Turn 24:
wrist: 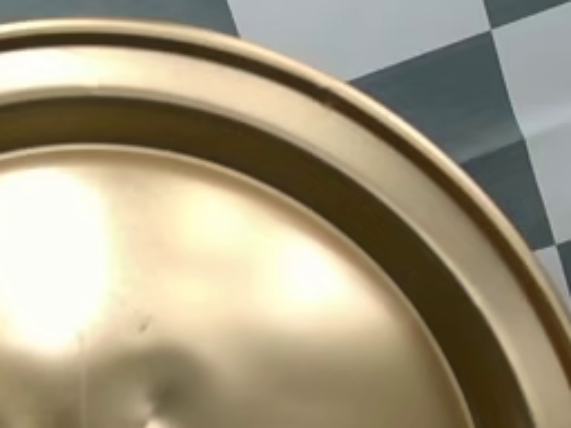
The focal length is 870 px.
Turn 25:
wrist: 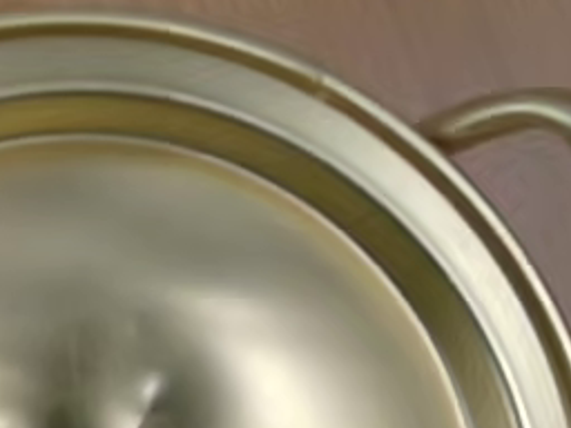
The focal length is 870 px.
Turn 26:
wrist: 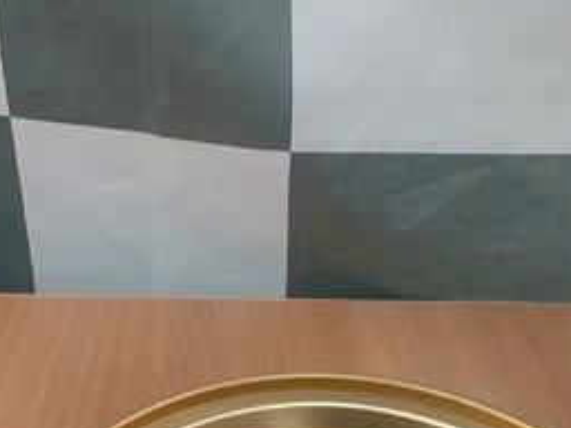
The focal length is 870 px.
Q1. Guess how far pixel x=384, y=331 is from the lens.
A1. 44.3 centimetres.

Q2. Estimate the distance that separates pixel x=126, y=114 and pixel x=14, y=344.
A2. 13.2 centimetres.

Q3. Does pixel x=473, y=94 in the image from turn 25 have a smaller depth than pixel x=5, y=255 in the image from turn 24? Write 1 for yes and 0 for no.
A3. 0

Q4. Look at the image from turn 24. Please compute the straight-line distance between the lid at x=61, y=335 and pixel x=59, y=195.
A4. 2.5 centimetres.

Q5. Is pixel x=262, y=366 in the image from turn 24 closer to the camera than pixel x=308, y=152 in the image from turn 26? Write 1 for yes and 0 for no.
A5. 1

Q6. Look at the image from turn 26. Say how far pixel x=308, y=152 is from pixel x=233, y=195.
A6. 4.5 centimetres.

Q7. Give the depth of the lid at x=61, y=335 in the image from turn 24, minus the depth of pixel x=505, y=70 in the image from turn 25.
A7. -9.1 centimetres.

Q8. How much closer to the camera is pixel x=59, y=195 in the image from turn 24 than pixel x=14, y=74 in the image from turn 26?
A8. 29.7 centimetres.

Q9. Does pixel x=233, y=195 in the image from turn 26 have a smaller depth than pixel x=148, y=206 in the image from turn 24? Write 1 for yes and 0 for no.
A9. 0

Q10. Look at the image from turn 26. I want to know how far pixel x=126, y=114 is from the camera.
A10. 45.2 centimetres.

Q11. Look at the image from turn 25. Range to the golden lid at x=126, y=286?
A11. 14.1 centimetres.

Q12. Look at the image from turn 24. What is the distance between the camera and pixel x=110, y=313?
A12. 15.0 centimetres.

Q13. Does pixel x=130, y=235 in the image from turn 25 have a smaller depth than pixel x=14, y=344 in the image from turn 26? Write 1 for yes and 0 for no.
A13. 1

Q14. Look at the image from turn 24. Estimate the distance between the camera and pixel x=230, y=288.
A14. 15.4 centimetres.

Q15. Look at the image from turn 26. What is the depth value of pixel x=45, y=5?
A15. 43.5 centimetres.

